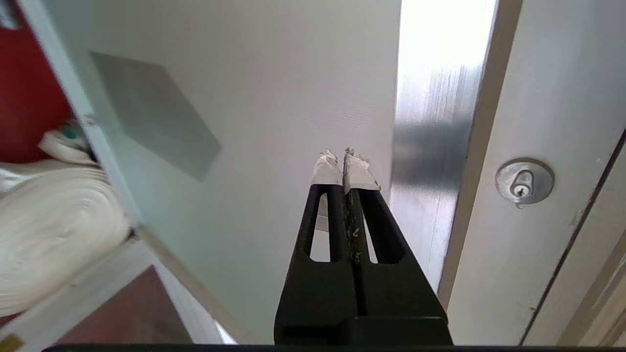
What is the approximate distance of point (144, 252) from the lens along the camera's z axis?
665mm

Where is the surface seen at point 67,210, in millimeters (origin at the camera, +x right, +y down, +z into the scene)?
(-429, 60, 549)

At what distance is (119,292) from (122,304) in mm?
32

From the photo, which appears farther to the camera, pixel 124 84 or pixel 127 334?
pixel 127 334

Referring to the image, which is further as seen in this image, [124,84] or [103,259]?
[103,259]

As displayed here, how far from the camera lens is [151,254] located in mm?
678

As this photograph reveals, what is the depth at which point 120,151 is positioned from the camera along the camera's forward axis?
0.510 meters

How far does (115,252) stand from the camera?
62.6 cm

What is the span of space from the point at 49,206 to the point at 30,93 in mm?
208

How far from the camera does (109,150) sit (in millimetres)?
526

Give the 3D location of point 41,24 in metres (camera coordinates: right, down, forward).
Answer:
(-0.367, -0.207, 0.426)

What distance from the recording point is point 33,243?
517 millimetres

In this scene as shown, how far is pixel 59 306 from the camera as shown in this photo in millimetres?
541

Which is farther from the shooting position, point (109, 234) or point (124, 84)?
point (109, 234)

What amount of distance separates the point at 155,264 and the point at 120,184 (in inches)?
8.42

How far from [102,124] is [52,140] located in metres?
0.134

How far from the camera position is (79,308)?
0.570 metres

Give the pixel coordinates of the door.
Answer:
[431,146]
